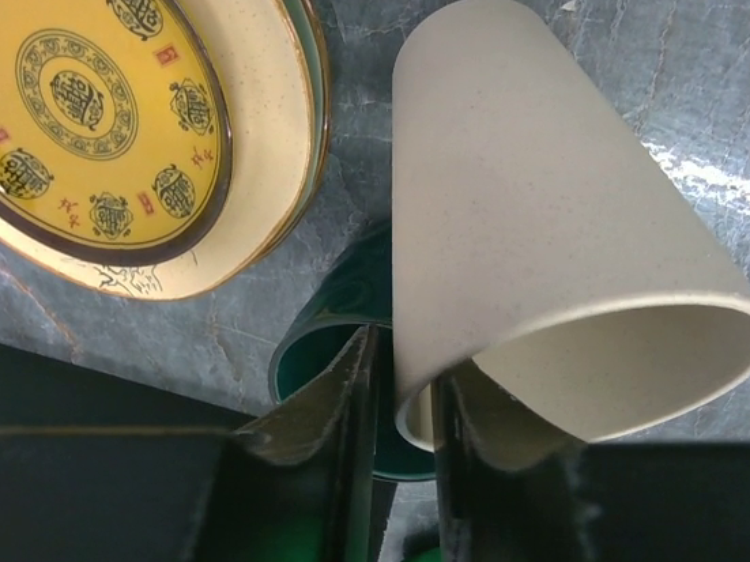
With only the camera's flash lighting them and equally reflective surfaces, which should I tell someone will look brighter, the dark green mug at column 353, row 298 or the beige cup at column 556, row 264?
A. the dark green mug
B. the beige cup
B.
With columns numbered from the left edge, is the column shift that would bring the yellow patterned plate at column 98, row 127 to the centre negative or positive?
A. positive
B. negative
A.
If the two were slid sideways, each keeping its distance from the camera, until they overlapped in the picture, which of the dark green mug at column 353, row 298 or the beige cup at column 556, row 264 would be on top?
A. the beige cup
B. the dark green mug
A.
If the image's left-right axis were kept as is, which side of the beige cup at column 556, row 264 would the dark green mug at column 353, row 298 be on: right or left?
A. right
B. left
B.
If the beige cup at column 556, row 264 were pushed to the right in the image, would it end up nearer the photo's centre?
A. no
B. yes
A.
